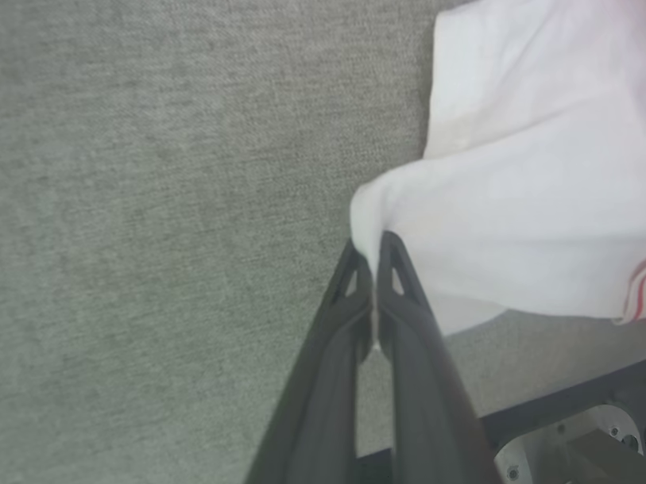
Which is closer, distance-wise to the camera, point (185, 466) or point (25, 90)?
point (25, 90)

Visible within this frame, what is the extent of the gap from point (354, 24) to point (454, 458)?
114 millimetres

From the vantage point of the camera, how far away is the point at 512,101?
11.7 cm

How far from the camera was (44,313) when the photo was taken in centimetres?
12.3

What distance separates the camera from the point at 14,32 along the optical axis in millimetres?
112

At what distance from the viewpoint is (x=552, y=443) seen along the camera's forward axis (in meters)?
0.365

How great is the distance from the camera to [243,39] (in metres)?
0.114

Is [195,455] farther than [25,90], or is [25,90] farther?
[195,455]

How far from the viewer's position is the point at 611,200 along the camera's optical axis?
4.64 inches

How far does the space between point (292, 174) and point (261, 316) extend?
0.045 m

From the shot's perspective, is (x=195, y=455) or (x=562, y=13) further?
(x=195, y=455)

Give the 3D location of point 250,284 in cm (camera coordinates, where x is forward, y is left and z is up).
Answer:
(12.6, 2.1, -1.3)

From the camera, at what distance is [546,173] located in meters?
0.117

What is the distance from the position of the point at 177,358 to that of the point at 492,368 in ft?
0.363

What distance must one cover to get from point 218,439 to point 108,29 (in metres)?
0.127

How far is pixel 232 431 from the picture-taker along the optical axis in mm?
136

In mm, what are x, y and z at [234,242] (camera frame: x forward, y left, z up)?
(123, 26, 0)

